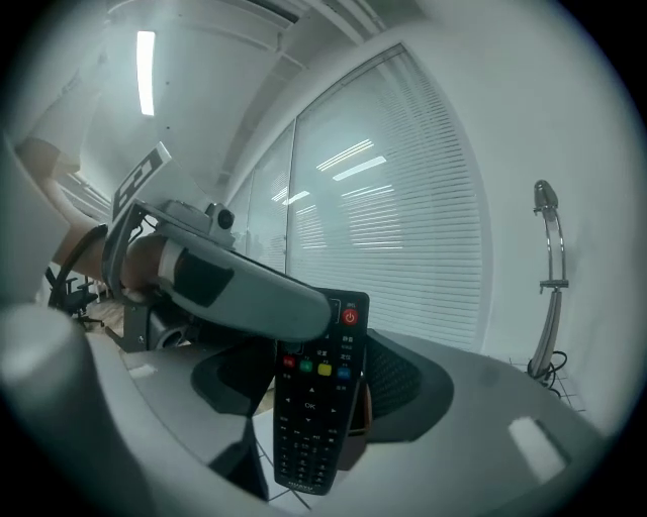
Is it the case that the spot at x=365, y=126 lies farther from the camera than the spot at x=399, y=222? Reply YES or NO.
YES
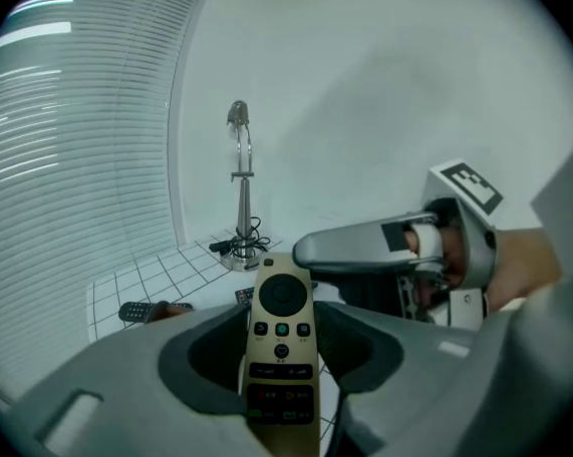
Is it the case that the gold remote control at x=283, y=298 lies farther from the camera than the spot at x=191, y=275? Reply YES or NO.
NO
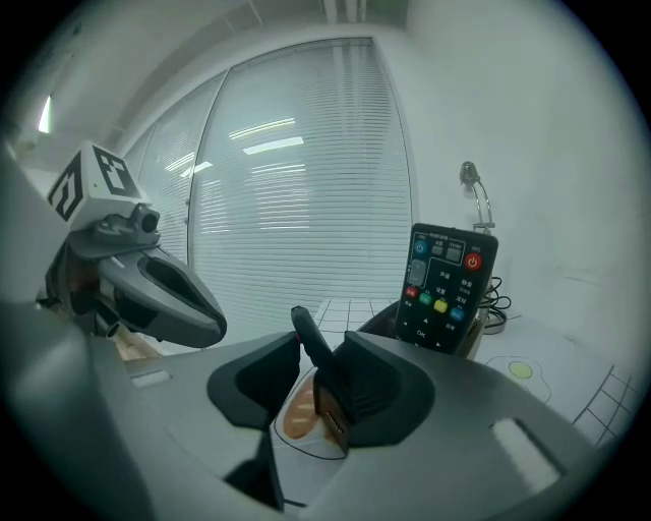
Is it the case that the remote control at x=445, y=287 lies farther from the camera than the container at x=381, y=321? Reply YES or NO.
NO
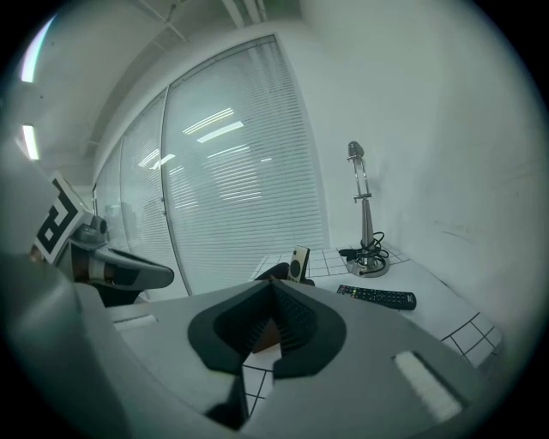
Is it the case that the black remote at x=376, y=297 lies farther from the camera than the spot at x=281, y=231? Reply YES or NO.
NO
